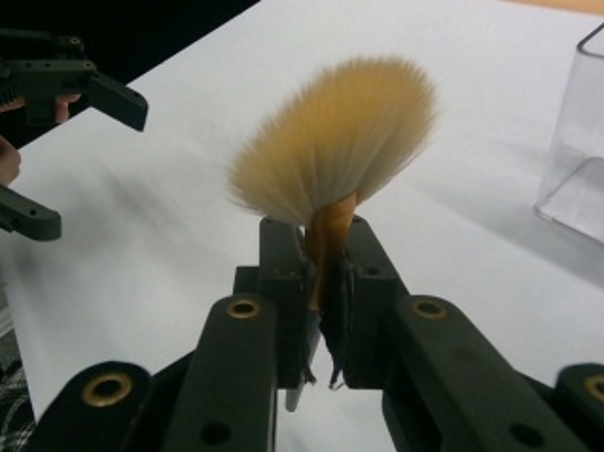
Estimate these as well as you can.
Question: which of the makeup brush at pixel (339, 133) and point (226, 87) does the camera see from farther away
Answer in a sentence.
Answer: That's point (226, 87).

Question: distance camera point (495, 72)
(Unit: inches) Answer in a sentence.
Answer: It's roughly 13.1 inches from the lens.

Question: How far away does point (330, 135) sit from the point where this was shot (inches)? Answer in a sentence.
Answer: I'd estimate 3.0 inches.

Question: What's the camera depth reading for point (534, 261) (inches)? Tell me briefly.
Answer: Roughly 9.0 inches.

Question: Is point (311, 53) less than 30 inches out from the lens?
Answer: Yes

Question: How much distance lies between the makeup brush at pixel (339, 133) and point (311, 53), point to point (inches)? Tell me briefly.
Answer: About 14.9 inches.

Question: In this photo, does point (167, 135) lie less than 10 inches from the point the shot was taken from?
Answer: No

Question: Point (529, 53) — depth (inches)? Tell me briefly.
Answer: 13.3 inches.

